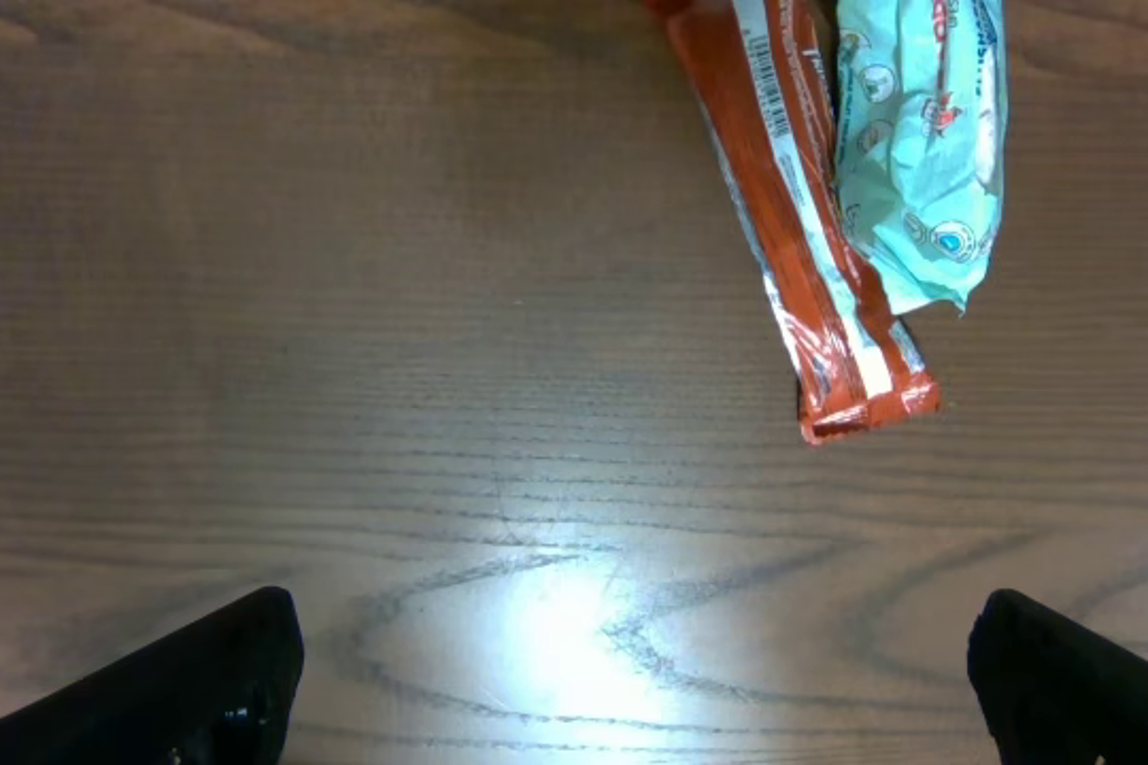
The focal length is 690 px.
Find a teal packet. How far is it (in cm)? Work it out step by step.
Position in the image: (921, 45)
Endpoints: (836, 157), (1002, 157)
Size in pixels = 1002 − 836 = 166 px
True size ≈ 4.9 cm
Depth = focal length × true size / size in pixels = 690 × 4.9 / 166 = 20.4 cm
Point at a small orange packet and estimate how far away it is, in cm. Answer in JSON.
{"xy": [747, 41], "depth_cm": 21.3}
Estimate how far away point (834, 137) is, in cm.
22.6
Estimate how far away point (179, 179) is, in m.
0.226
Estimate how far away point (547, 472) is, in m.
0.261
